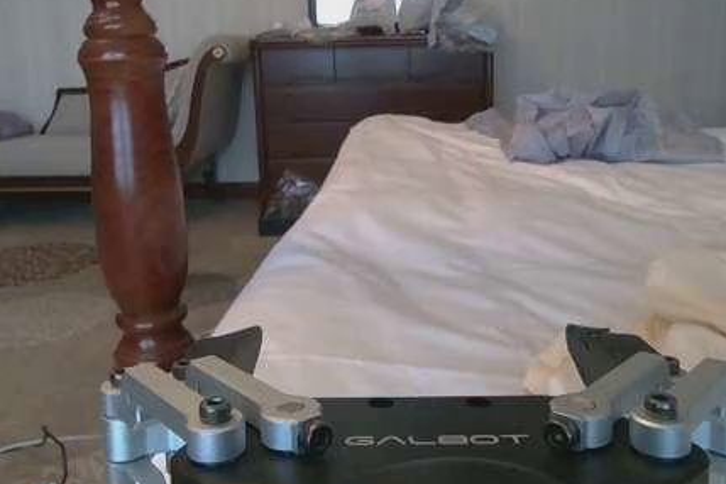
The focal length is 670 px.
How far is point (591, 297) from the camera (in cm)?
54.7
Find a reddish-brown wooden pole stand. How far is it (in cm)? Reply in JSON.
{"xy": [137, 202], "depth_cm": 70.2}
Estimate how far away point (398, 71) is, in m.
3.216
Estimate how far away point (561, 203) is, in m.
0.815
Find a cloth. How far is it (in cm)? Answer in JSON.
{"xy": [620, 126], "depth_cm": 119.9}
